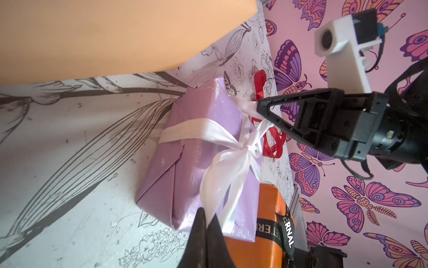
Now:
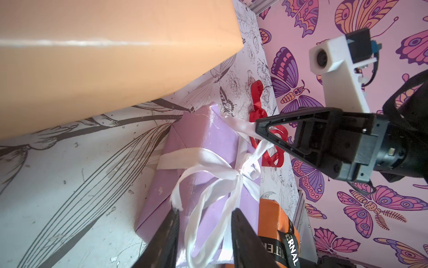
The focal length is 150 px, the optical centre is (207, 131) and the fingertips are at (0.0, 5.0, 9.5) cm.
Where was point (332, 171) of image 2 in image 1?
[330, 149]
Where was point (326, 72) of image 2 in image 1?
[330, 53]
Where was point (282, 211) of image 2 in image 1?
[280, 196]
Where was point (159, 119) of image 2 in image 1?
[163, 93]
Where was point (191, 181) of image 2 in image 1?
[195, 150]
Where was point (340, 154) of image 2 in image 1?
[339, 132]
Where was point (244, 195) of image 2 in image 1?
[248, 172]
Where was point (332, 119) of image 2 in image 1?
[333, 99]
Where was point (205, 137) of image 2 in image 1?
[210, 109]
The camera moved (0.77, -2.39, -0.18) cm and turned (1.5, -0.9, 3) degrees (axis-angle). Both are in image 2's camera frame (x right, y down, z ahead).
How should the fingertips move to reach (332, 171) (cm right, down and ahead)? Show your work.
Match in image 1: (330, 149)
Lens distortion: small
With the camera's turn undone = (330, 149) rotated by (-1.5, 0.9, -3) degrees = (335, 147)
Parallax in y = 147 − 171 = -24 px
Pixels from centre = 147 − 131 = 16 px
Depth = (focal length × move down − pixels from centre × move ahead) / parallax = (150 × (-2.39) − 16 × (-0.18)) / (-24) = (-358.5 − (-2.88)) / (-24) = -355.62 / (-24) = 14.8 cm
Right of the camera ≈ 12.5 cm
Down from the camera ≈ 3.7 cm
Offset = (right, down, depth) − fingertips = (12.5, 3.7, 14.8) − (0.0, 5.0, 9.5) = (12.5, -1.3, 5.3) cm
If I closed now, would that point be between the fingertips? no
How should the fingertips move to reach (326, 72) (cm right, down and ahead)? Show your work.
Match in image 1: (330, 53)
Lens distortion: small
With the camera's turn undone = (330, 53) rotated by (-1.5, 0.9, -3) degrees = (328, 51)
Parallax in y = 51 − 72 = -21 px
Pixels from centre = 51 − 131 = -80 px
Depth = (focal length × move down − pixels from centre × move ahead) / parallax = (150 × (-2.39) − (-80) × (-0.18)) / (-21) = (-358.5 − 14.4) / (-21) = -372.9 / (-21) = 17.8 cm
Right of the camera ≈ 14.2 cm
Down from the camera ≈ -6.6 cm
Offset = (right, down, depth) − fingertips = (14.2, -6.6, 17.8) − (0.0, 5.0, 9.5) = (14.2, -11.6, 8.3) cm
If I closed now, would that point be between the fingertips? no
